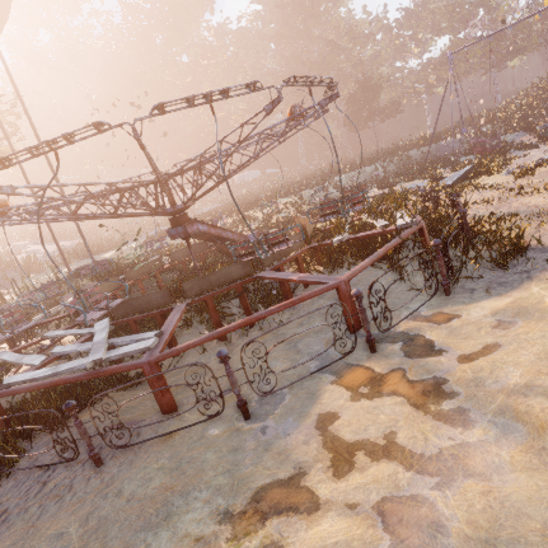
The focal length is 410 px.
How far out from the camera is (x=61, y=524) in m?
4.33

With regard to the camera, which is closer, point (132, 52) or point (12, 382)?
point (12, 382)

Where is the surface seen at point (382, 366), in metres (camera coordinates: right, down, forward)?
(1.43, 1.24, 5.35)

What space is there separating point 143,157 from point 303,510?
66.1 metres

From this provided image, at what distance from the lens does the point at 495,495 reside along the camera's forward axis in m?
3.07

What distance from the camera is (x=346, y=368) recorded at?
18.5 ft

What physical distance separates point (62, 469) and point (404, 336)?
16.7 feet

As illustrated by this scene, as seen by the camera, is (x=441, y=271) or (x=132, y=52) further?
(x=132, y=52)

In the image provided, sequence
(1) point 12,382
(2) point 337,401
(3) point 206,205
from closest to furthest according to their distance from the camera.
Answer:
(2) point 337,401, (1) point 12,382, (3) point 206,205

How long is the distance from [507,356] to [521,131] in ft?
92.8

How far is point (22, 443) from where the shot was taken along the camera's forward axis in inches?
244

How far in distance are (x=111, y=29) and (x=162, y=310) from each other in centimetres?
7387

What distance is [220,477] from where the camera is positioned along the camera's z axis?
4.27 meters

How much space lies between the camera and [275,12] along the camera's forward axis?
249 feet

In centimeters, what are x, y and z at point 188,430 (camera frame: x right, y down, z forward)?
(-113, 210, 538)

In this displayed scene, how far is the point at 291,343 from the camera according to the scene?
22.8 ft

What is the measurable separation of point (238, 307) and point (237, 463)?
17.1 ft

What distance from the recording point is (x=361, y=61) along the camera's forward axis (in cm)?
5686

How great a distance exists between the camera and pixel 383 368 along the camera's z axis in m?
5.31

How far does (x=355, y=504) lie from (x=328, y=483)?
0.36 metres

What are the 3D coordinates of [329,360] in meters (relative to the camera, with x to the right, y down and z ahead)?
(0.83, 1.29, 5.99)

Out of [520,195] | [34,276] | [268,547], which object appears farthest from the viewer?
[34,276]

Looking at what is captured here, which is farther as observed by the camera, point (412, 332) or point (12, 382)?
point (12, 382)
